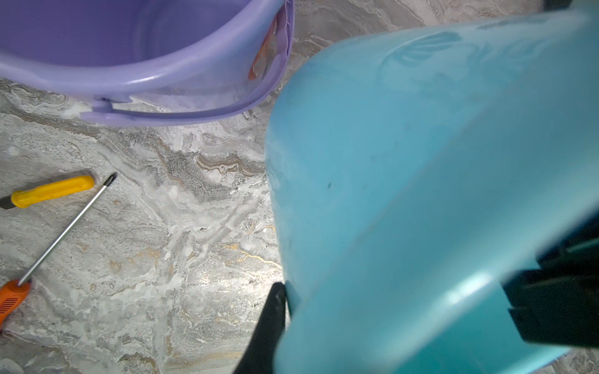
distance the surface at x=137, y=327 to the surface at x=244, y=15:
0.331 m.
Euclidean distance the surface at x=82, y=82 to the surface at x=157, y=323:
0.277 m.
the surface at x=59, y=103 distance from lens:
0.228 m.
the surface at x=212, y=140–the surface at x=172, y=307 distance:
0.199 m.
